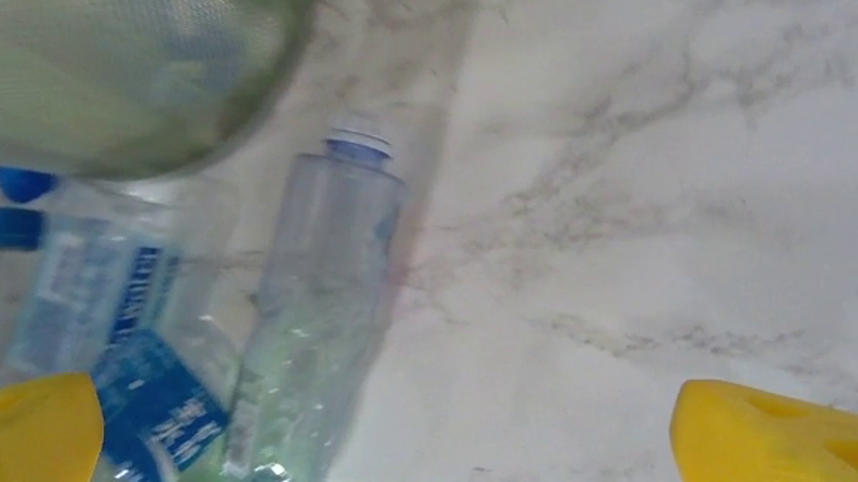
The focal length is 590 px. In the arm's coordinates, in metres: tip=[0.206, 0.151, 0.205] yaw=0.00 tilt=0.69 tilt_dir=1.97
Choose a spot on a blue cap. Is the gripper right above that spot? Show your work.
Blue cap: at (22, 186)
Where the gripper would land: (515, 338)
Error right in the picture ≈ -0.272 m
Error up in the picture ≈ 0.080 m
Picture right, in the arm's axes = (cos(yaw), sin(yaw)) = (cos(0.00), sin(0.00)) = (1.000, 0.000)
Picture up, in the arm's axes = (-sin(yaw), cos(yaw)) = (0.000, 1.000)
Move = error right × picture right + error up × picture up = -0.272 × (1.000, 0.000) + 0.080 × (0.000, 1.000) = (-0.272, 0.080) m
New position = tip + move = (0.206, 0.151) + (-0.272, 0.080) = (-0.066, 0.231) m
Distance to move = √((-0.272)² + 0.080²) = 0.284 m
Lined up (within 0.02 m)? 0.284 ≥ 0.02, so no
